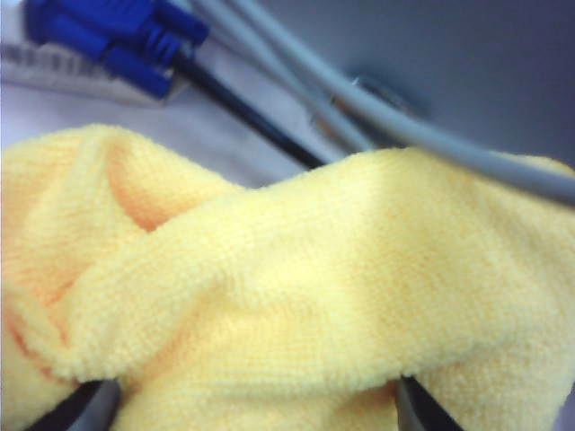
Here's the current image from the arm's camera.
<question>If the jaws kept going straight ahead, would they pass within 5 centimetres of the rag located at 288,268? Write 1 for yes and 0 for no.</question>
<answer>1</answer>
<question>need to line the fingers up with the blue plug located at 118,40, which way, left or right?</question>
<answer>Left.</answer>
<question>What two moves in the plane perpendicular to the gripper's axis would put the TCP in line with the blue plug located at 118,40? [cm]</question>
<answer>4.0 centimetres to the left, 6.4 centimetres up.</answer>
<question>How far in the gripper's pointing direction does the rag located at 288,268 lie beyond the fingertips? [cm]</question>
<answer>1.5 centimetres.</answer>
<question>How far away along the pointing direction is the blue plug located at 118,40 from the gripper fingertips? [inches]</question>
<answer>2.2 inches.</answer>
